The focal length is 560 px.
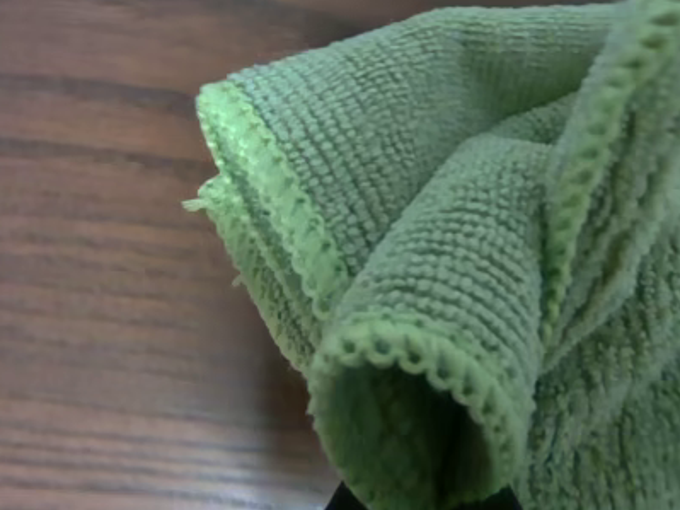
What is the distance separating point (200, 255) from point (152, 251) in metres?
0.011

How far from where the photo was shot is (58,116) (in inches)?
5.49

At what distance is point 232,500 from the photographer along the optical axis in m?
0.129

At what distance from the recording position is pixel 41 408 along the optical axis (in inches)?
5.33

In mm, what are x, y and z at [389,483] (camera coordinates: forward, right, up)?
(69, 6, -29)

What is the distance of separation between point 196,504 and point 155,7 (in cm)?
11.6

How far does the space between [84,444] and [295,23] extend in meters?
0.108

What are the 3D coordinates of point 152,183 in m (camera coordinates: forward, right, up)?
(0.136, -0.043, 0.017)

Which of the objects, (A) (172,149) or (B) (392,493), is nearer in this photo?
(B) (392,493)

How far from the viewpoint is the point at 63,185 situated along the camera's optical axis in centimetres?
13.8

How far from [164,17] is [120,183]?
41 millimetres

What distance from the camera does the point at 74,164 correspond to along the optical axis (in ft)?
0.454

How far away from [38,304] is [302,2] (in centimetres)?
9.3

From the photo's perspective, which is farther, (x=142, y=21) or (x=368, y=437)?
(x=142, y=21)

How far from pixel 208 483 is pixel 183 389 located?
0.022 metres

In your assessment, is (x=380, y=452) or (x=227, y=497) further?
(x=227, y=497)

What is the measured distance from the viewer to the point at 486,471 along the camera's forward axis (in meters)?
0.066

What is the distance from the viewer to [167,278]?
0.439 ft

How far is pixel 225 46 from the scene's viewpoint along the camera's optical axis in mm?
136

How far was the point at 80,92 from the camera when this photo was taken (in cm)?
13.9

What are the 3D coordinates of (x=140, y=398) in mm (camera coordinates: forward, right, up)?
(133, -44, -32)
